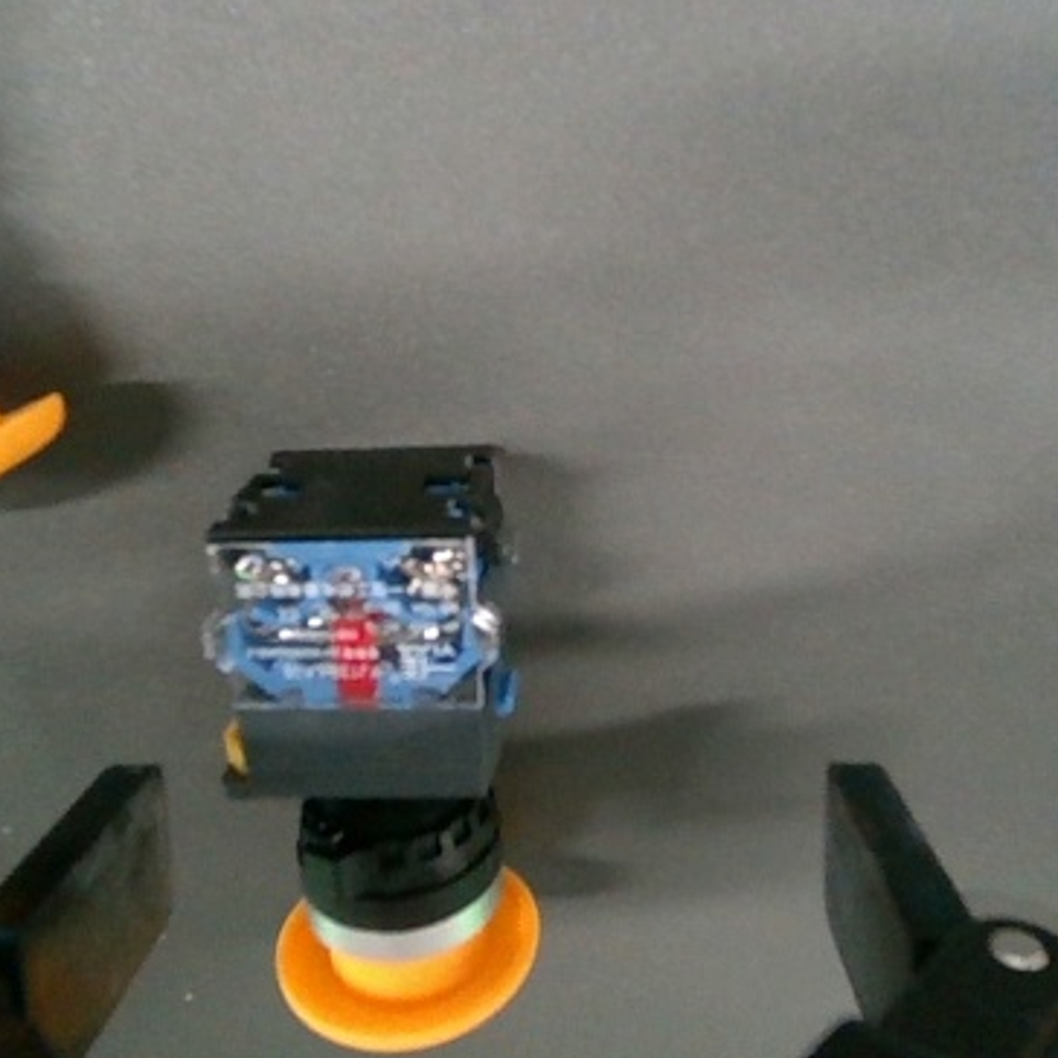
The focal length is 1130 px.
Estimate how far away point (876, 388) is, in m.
0.157
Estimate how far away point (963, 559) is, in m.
0.166
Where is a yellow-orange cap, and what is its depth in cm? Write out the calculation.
Location: (376, 1007)
Opposite edges: (283, 990), (535, 948)
Size in the image = √((535 - 283)² + (990 - 948)²) = 255 px
Actual size ≈ 3.7 cm
Depth = focal length × actual size / size in the image = 1130 × 3.7 / 255 = 16.4 cm
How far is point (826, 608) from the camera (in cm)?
17.0
